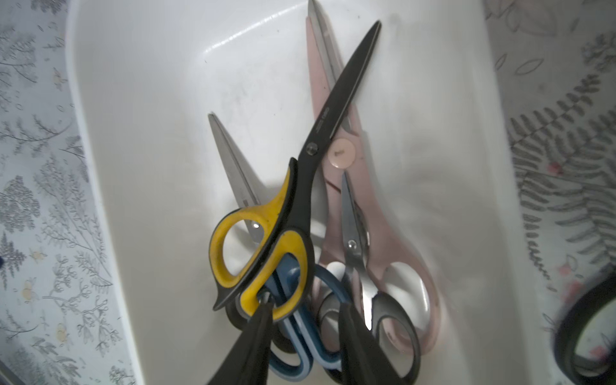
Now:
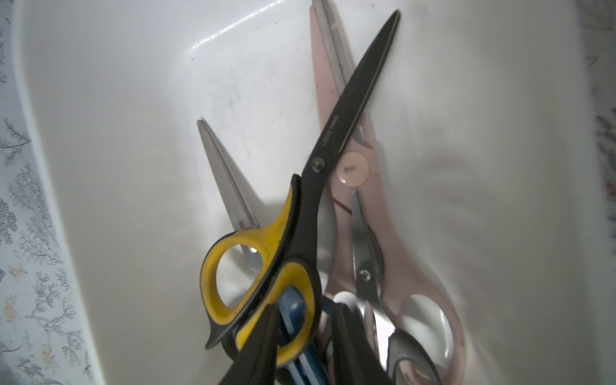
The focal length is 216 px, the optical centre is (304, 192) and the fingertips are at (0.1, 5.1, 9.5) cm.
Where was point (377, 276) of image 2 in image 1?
[362, 247]
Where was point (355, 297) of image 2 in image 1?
[344, 266]
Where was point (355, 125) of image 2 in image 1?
[343, 116]
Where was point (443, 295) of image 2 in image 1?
[420, 262]
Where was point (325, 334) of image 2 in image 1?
[318, 299]
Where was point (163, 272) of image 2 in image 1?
[177, 243]
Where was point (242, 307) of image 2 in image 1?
[246, 271]
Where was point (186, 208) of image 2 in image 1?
[197, 192]
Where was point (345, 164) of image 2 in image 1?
[335, 149]
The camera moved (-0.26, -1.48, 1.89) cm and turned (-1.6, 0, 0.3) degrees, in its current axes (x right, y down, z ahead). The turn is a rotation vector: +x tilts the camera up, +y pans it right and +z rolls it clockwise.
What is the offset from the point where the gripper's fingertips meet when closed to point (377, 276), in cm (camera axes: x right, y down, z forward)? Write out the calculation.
Same point in image 1: (362, 247)
Lens distortion: small
With the camera's turn undone = (362, 247) rotated by (1.6, 0, -0.3) degrees = (362, 240)
Disparity in y = 240 − 276 = -36 px
Pixels from centre = 240 − 192 = 48 px
Depth = (focal length × move down − pixels from centre × move ahead) ÷ disparity = (216 × (-1.48) − 48 × 1.89) ÷ (-36) = (-319.68 − 90.72) ÷ (-36) = -410.4 ÷ (-36) = 11.4 cm
Right of the camera ≈ 3.8 cm
Down from the camera ≈ 4.1 cm
From the fingertips = (right, down, depth) − fingertips = (3.8, 4.1, 11.4) − (0.1, 5.1, 9.5) = (3.7, -1.0, 1.9) cm
Would the fingertips close on that exact spot? no
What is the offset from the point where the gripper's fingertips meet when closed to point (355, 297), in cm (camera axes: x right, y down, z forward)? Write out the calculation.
Same point in image 1: (344, 266)
Lens distortion: small
With the camera's turn undone = (344, 266) rotated by (1.6, 0, -0.3) degrees = (344, 259)
Disparity in y = 259 − 297 = -38 px
Pixels from centre = 259 − 192 = 67 px
Depth = (focal length × move down − pixels from centre × move ahead) ÷ disparity = (216 × (-1.48) − 67 × 1.89) ÷ (-38) = (-319.68 − 126.63) ÷ (-38) = -446.31 ÷ (-38) = 11.7 cm
Right of the camera ≈ 2.7 cm
Down from the camera ≈ 5.4 cm
From the fingertips = (right, down, depth) − fingertips = (2.7, 5.4, 11.7) − (0.1, 5.1, 9.5) = (2.6, 0.3, 2.2) cm
Would the fingertips close on that exact spot? no
